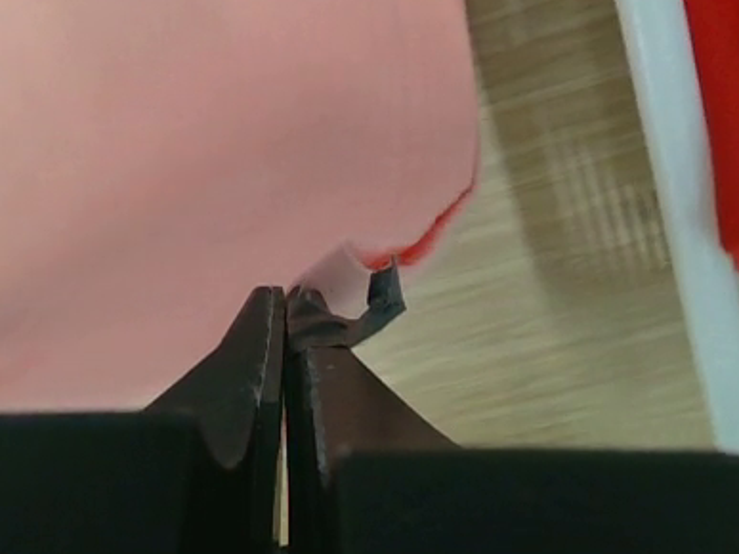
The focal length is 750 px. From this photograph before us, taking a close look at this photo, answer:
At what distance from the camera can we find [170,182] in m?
0.290

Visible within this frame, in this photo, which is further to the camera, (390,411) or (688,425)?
(688,425)

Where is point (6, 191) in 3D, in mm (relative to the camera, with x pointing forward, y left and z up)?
(292, 148, 34)

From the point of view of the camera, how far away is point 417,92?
27.7cm

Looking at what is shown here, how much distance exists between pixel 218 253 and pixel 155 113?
61 millimetres

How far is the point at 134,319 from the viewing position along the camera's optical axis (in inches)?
12.18

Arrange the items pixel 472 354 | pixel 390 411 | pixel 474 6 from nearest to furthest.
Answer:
pixel 390 411, pixel 474 6, pixel 472 354

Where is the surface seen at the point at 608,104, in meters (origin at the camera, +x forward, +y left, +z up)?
(0.279, -0.088, 0.064)

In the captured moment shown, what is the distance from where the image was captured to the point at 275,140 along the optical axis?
0.932 feet

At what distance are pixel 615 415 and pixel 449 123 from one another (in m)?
0.143

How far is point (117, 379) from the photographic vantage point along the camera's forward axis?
319 mm

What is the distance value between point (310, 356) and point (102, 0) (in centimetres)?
21.7

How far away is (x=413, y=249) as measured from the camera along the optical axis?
0.299m

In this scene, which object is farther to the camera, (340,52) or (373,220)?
(373,220)

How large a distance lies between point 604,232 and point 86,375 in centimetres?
22.2

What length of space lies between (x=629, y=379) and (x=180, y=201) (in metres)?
0.197

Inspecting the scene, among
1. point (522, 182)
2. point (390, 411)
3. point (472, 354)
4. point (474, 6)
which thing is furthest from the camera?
point (472, 354)

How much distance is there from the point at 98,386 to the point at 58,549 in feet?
1.016

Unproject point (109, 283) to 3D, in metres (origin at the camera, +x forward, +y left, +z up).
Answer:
(0.305, 0.108, -0.003)

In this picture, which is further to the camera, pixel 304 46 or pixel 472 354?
pixel 472 354

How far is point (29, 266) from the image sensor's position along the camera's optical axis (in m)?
0.303

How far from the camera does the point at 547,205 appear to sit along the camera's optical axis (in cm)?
29.3

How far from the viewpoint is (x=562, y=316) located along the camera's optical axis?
310 mm
